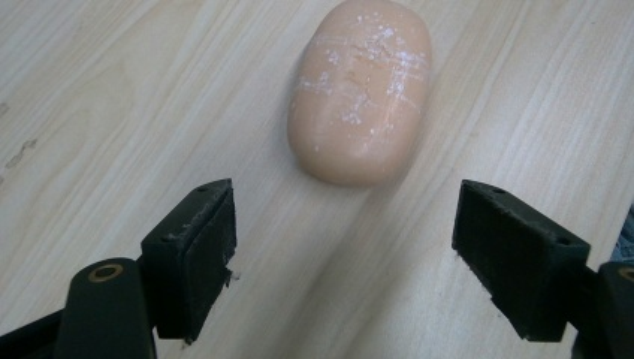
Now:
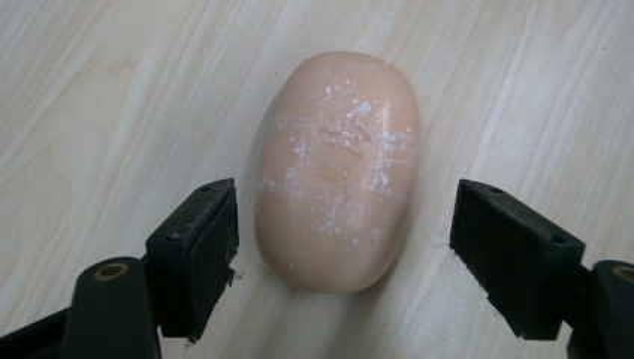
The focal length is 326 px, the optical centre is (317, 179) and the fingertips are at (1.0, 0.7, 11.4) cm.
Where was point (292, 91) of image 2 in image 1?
[330, 19]
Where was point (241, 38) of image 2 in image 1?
out of view
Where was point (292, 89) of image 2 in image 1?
[330, 17]
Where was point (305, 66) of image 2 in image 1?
[342, 3]
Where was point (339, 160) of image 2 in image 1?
[364, 69]
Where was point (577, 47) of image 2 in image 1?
[570, 19]
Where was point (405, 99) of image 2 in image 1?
[421, 32]
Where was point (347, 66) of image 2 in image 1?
[376, 3]
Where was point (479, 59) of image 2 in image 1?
[485, 23]
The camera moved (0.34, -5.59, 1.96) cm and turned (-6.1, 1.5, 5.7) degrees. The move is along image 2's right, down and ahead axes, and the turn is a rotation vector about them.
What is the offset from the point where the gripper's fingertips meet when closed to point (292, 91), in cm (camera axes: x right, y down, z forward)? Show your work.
Same point in image 1: (330, 19)
Lens distortion: small
Without the rotation = (330, 19) rotated by (6.1, -1.5, -5.7) degrees = (303, -27)
Shift in y = -27 - 91 = -118 px
Pixels from centre = -27 - 179 = -206 px
Depth = (focal length * move down - pixels from centre * move ahead) / shift = (326 * (-5.59) - (-206) * 1.96) / (-118) = (-1822.34 - (-403.76)) / (-118) = -1418.58 / (-118) = 12.0 cm
Right of the camera = (x - centre x) * depth / focal length = (292 - 317) * 12.0 / 326 = -0.9 cm
Down from the camera = (y - centre y) * depth / focal length = (91 - 179) * 12.0 / 326 = -3.2 cm
Offset = (right, down, depth) - fingertips = (-0.9, -3.2, 12.0) - (1.0, 0.7, 11.4) = (-1.9, -3.9, 0.6) cm
Would closing now pinch that exact spot? no
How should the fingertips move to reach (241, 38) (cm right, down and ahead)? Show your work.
Same point in image 1: out of view, so can't triangulate
Estimated depth ~ 14.6 cm
Right of the camera = (x - centre x) * depth / focal length = (241 - 317) * 14.6 / 326 = -3.4 cm
Down from the camera = (y - centre y) * depth / focal length = (38 - 179) * 14.6 / 326 = -6.3 cm
Offset = (right, down, depth) - fingertips = (-3.4, -6.3, 14.6) - (1.0, 0.7, 11.4) = (-4.4, -7.0, 3.2) cm
Would closing now pinch that exact spot? no
